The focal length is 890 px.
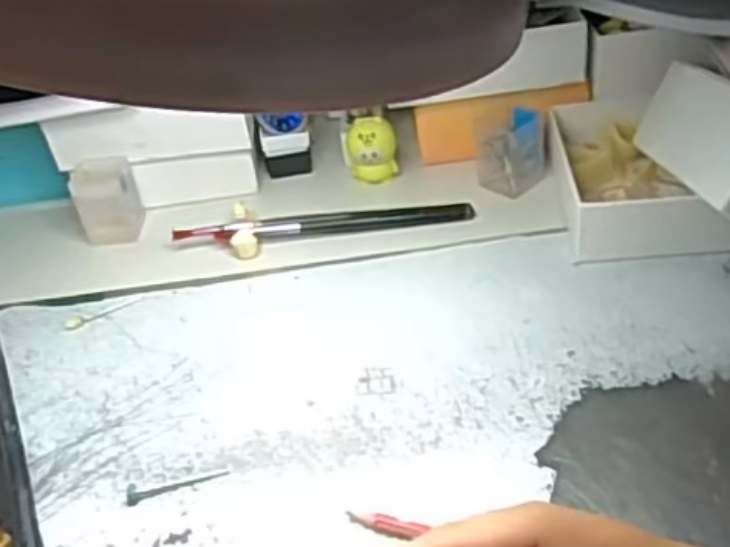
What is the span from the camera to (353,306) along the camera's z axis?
51.4 centimetres

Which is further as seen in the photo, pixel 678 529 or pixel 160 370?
pixel 160 370

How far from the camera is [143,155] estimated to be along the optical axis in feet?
1.995

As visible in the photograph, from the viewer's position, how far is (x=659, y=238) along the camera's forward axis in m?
0.501

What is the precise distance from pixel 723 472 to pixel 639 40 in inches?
11.76

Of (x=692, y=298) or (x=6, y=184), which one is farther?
(x=6, y=184)

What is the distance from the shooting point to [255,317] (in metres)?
0.519

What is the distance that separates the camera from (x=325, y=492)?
413mm

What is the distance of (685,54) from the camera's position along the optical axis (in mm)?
556

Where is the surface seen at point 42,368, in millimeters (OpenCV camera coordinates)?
(-182, 54, 508)

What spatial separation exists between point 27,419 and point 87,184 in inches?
6.95

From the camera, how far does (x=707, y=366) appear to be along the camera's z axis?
442 millimetres

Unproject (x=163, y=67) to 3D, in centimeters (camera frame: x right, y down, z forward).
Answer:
(-4.2, -4.3, 18.5)

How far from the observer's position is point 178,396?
1.570 feet

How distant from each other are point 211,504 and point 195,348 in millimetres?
111

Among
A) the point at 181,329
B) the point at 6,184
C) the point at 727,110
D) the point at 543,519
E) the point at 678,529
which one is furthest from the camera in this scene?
the point at 6,184

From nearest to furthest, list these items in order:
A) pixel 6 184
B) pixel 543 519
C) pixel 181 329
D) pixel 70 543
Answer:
pixel 543 519 < pixel 70 543 < pixel 181 329 < pixel 6 184

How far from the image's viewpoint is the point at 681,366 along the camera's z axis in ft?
1.459

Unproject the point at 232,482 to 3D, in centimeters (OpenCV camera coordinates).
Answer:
(-6.3, 10.0, 42.7)

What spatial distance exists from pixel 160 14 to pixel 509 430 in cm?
29.6

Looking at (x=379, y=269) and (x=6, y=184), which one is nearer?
(x=379, y=269)

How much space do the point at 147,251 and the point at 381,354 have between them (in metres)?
0.199

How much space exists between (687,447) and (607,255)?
0.140 m
